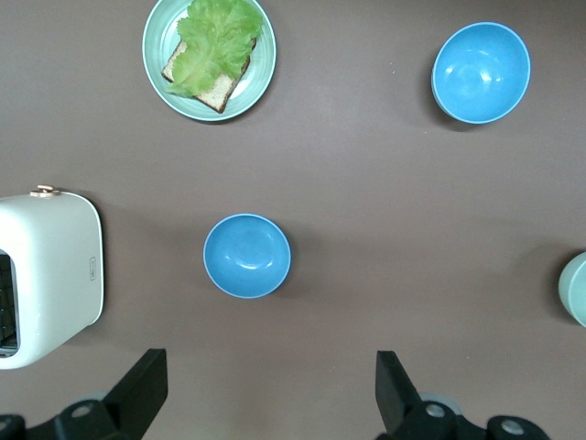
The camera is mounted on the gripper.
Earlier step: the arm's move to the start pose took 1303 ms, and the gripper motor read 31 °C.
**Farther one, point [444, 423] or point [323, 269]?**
point [323, 269]

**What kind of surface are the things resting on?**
A plain grey-brown surface

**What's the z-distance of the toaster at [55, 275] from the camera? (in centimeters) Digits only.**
48.6

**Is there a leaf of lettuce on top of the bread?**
Yes, a green lettuce leaf is on top of the bread.

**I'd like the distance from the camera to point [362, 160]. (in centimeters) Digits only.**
56.2

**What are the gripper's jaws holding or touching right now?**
The gripper isn't holding or touching anything.

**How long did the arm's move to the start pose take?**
The move to the start pose took 1303 ms.

